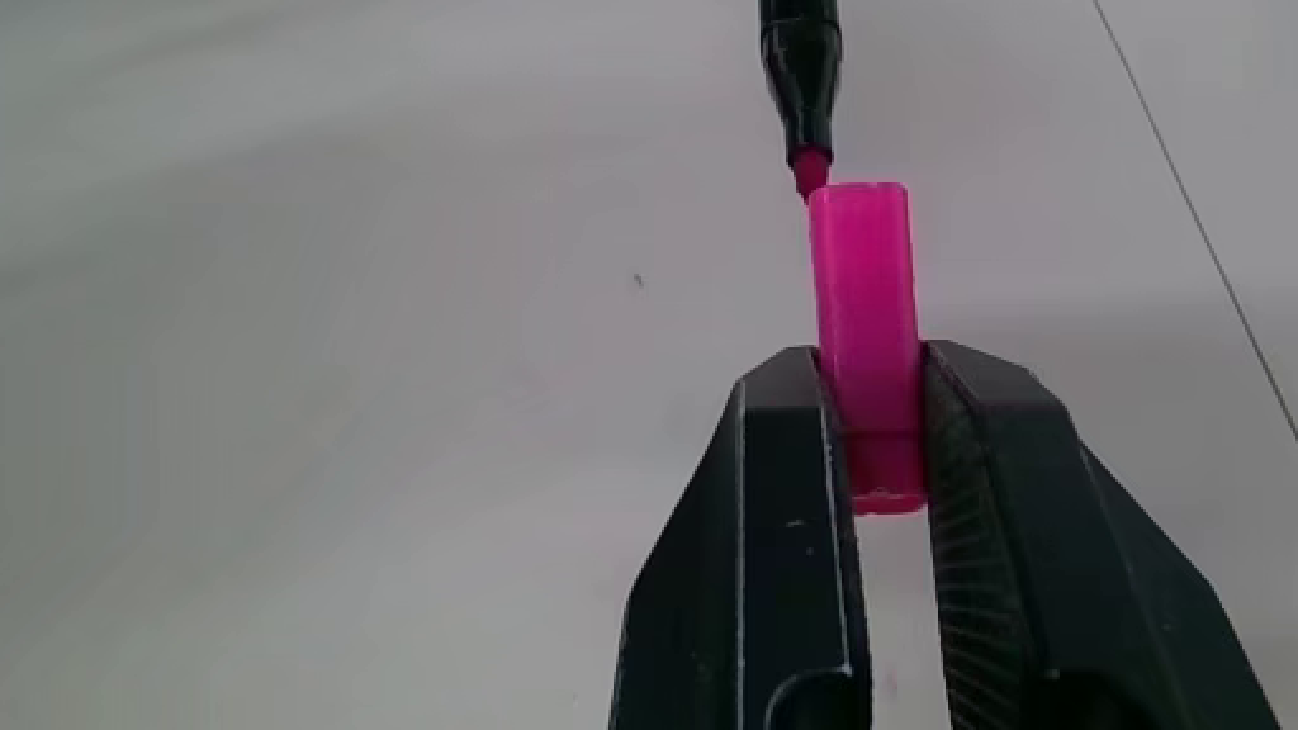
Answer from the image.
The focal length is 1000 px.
From this vantage point, how far off is the pink cap at (855, 221) (centimetres)?
10 cm
What is the longest measurement of the pink cap at (855, 221) (centimetres)?
3 cm
